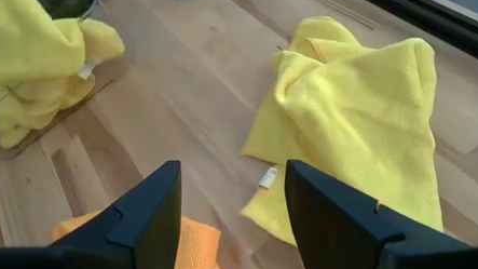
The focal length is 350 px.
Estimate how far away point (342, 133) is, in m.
0.293
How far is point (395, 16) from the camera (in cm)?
37.3
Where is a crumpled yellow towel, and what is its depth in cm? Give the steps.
Position in the image: (360, 125)
Endpoints: (250, 133), (430, 124)
Size in pixels = √((430 - 250)² + (133 - 124)²) = 180 px
Real size ≈ 15.6 cm
Distance = focal length × real size / size in pixels = 350 × 15.6 / 180 = 30.3 cm
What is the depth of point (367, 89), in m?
0.306
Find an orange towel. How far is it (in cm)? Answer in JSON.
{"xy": [193, 255], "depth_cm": 26.8}
